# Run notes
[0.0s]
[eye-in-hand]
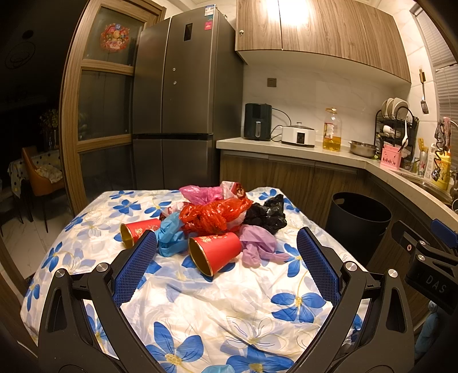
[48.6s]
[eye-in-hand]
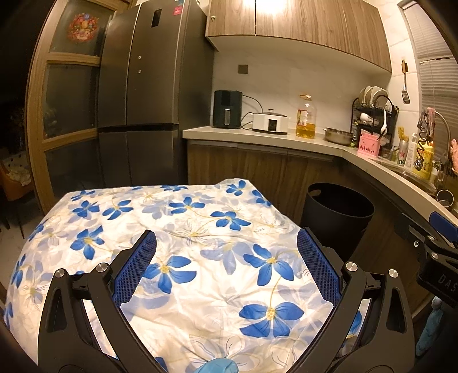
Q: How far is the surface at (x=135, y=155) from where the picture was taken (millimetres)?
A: 1010
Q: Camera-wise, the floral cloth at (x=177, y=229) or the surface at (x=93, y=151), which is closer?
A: floral cloth at (x=177, y=229)
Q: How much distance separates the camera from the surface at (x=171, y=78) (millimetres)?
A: 798
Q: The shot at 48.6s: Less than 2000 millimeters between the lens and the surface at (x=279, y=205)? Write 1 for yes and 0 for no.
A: 1
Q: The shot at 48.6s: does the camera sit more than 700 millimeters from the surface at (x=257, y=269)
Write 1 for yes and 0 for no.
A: 0
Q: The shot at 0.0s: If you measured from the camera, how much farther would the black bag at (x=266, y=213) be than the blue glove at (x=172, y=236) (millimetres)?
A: 68
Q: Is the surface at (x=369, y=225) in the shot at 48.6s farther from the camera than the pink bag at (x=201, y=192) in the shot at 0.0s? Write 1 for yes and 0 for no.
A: 1
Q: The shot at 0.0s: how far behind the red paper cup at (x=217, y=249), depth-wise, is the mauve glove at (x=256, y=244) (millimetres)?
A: 54
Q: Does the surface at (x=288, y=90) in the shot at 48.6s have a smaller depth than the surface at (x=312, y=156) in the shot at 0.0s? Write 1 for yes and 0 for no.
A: 0
